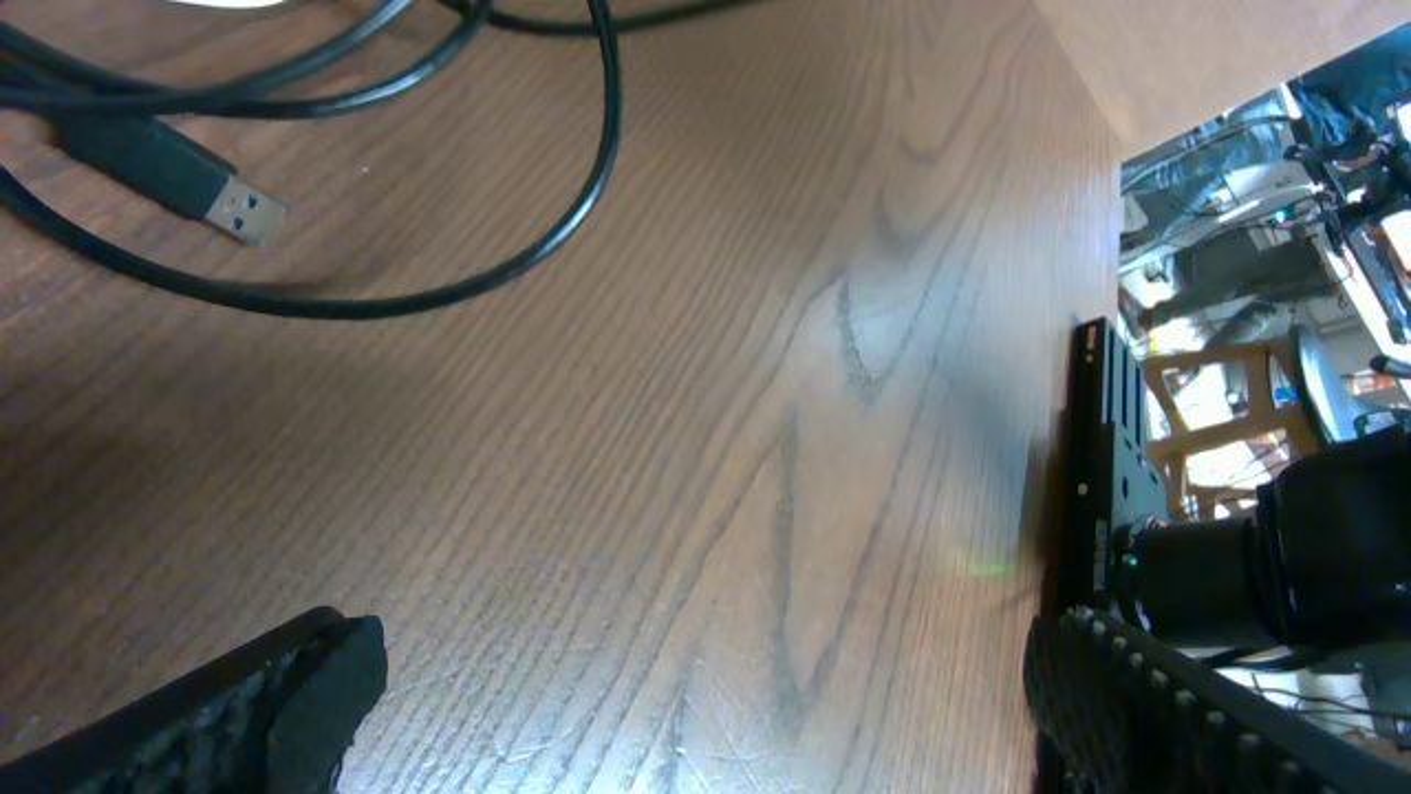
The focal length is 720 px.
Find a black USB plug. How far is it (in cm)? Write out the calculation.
Position in the image: (135, 151)
Edge pixels: (152, 198), (185, 138)
Span in the image = sqrt((185 - 152)**2 + (198 - 138)**2) = 68 px
Real span ~ 1.5 cm
Distance = focal length * real span / span in the image = 720 * 1.5 / 68 = 15.9 cm
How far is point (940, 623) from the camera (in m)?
0.309
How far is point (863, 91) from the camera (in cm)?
40.1
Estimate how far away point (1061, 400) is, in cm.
46.1
